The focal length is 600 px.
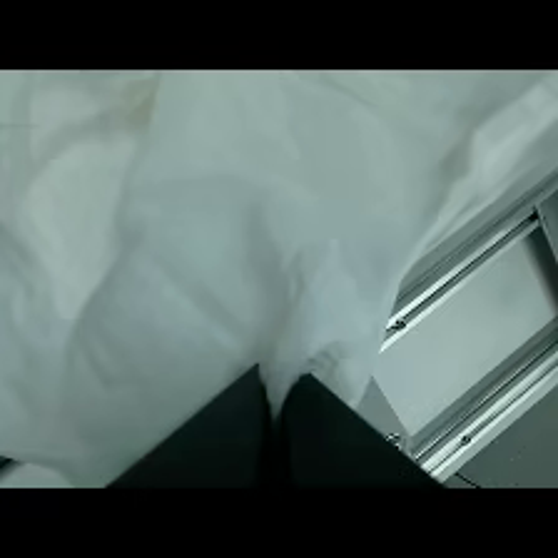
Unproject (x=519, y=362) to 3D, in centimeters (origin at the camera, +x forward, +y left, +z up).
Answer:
(49.3, -21.4, -6.1)

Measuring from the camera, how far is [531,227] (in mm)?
459

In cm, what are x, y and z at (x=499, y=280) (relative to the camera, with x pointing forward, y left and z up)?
(47.1, -18.8, 0.7)

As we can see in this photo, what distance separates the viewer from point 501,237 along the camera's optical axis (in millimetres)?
455

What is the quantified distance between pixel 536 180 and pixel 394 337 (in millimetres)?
161

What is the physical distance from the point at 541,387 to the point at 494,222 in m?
0.149

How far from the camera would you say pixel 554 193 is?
457mm

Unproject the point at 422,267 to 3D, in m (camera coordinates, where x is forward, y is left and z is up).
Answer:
(0.446, -0.120, 0.016)

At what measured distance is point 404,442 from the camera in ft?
1.499

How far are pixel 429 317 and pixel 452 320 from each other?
0.021 m

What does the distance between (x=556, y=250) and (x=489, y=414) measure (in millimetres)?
142

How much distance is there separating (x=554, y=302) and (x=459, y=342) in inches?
3.65

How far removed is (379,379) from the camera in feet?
1.497

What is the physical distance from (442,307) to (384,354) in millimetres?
59

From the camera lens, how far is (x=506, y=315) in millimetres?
485

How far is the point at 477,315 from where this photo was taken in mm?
475

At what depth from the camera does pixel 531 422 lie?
0.514 metres

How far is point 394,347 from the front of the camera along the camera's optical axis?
454 millimetres
